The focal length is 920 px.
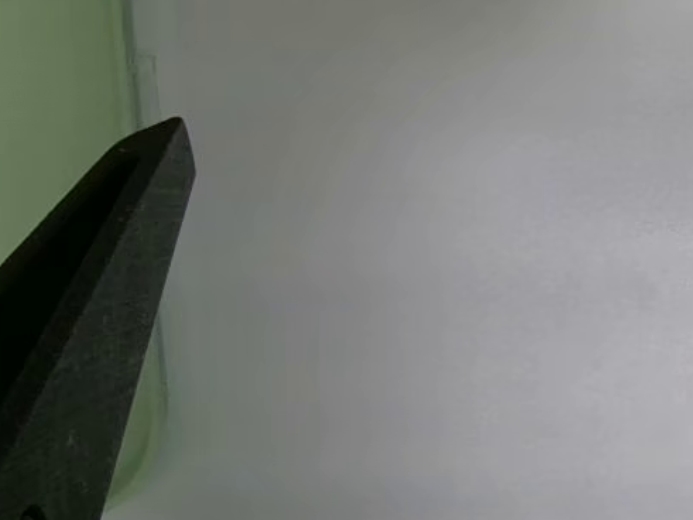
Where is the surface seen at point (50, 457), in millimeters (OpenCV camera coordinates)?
(-25, 17, 83)

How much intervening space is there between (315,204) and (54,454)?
0.200 metres

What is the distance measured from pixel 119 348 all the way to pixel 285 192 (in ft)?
0.605

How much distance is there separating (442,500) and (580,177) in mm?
111

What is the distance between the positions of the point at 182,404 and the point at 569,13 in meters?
0.170

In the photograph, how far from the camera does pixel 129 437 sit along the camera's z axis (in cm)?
30.6

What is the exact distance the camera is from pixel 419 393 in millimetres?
287

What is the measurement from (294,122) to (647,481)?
0.154 meters

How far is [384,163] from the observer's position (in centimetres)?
27.3

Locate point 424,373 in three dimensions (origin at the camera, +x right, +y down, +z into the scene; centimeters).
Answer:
(2.5, 3.5, 28.5)

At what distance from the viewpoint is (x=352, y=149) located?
27.4 centimetres

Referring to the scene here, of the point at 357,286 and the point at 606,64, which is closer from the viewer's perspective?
the point at 606,64

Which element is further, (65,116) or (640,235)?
(65,116)

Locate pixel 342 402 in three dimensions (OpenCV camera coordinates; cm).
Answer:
(0.0, 4.4, 29.2)

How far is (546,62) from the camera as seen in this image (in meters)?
0.259

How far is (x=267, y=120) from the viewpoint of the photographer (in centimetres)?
27.7

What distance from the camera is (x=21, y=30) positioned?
0.282 m

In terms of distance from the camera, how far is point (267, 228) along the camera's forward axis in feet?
0.931

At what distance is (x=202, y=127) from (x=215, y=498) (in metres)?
0.118

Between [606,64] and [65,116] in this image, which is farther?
[65,116]

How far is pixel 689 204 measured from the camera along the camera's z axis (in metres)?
0.260
